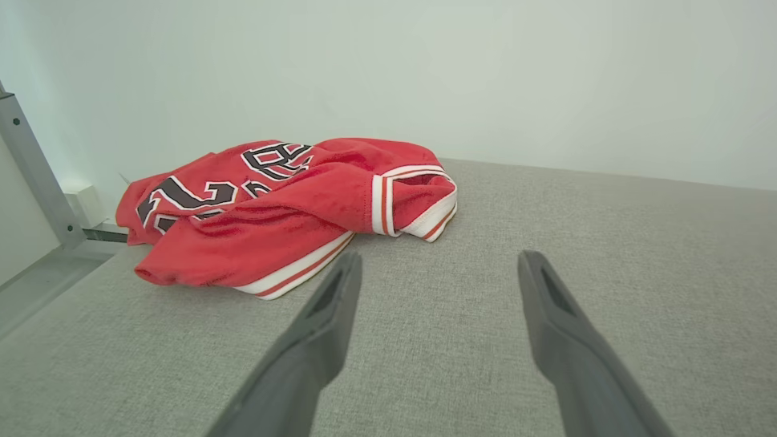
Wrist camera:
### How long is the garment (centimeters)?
Roughly 26.0 centimetres

